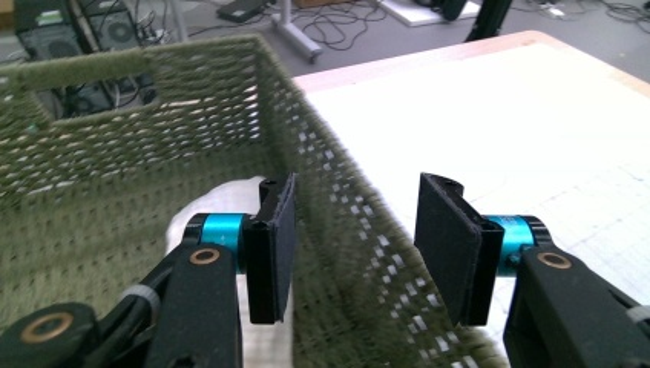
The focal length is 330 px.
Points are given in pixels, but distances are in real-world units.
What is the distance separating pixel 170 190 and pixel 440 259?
0.899ft

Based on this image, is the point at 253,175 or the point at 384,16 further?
the point at 384,16

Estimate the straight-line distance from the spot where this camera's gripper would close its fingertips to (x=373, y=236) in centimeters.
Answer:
6.7

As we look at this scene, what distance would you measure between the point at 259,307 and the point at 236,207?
179 mm

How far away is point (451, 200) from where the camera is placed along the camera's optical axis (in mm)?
88

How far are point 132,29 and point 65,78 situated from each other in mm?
1334

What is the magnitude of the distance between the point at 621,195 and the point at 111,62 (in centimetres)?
49.7

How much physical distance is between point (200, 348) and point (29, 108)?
28.7 cm

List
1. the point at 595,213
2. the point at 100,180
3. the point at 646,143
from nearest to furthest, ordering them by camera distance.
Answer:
the point at 100,180 < the point at 595,213 < the point at 646,143

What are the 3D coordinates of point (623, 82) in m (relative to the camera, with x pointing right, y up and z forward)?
(0.489, 0.167, 0.543)

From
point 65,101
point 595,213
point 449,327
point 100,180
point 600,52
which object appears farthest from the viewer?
point 600,52

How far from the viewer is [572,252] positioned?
0.298m

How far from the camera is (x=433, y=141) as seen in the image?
1.280 feet

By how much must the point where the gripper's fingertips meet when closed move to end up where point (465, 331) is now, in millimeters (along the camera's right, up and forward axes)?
(45, -51, 16)

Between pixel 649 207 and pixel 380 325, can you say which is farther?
pixel 649 207

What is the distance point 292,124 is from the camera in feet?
0.818

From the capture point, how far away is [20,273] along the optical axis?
242 mm

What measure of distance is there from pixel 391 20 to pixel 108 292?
2.361m

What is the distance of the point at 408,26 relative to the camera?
2.159 meters

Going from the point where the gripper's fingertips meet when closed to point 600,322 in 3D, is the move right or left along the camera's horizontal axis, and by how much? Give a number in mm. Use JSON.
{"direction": "right", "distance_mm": 34}

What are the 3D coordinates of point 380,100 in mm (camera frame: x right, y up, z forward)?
(73, 110, 439)

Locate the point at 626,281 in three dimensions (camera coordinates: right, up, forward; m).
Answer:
(0.258, -0.084, 0.283)

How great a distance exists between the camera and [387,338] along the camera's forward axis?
0.197 m

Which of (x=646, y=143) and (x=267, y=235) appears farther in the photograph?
(x=646, y=143)

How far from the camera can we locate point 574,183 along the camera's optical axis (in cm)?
36.0

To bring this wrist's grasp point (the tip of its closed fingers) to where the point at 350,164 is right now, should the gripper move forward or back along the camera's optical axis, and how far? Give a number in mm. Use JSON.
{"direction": "forward", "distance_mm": 68}

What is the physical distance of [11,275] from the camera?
24.1 cm
